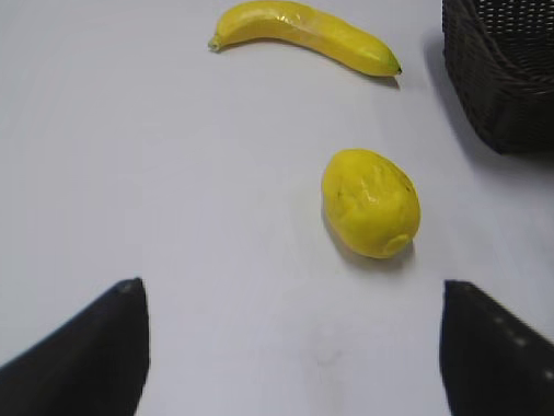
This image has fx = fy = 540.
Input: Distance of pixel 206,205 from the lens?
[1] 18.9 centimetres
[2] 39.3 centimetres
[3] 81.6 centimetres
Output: 2
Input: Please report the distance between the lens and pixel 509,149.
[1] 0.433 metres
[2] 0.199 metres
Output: 1
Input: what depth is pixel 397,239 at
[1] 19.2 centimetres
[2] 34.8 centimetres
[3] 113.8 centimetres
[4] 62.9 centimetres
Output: 2
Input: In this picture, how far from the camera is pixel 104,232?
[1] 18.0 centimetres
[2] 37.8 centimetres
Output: 2
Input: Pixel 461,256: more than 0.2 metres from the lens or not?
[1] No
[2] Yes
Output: 2
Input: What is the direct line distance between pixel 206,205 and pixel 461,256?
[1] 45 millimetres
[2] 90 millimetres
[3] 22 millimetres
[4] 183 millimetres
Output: 4
